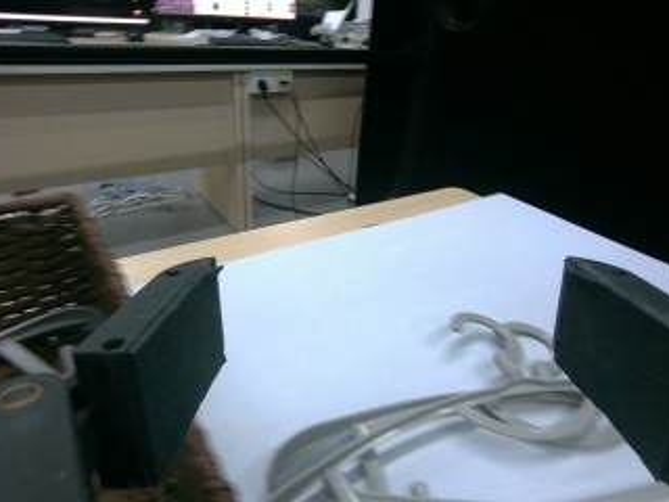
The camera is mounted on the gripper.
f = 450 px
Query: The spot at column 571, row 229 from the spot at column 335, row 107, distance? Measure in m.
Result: roughly 1.258 metres
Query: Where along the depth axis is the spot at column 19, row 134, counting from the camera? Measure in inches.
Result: Around 54.6 inches.
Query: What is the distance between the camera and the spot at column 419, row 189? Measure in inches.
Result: That's 60.1 inches.
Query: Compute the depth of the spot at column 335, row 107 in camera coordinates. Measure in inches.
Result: That's 68.2 inches.
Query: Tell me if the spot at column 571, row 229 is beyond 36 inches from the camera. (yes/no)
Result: No
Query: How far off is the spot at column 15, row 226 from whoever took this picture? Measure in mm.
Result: The camera is 329 millimetres from the spot at column 15, row 226.
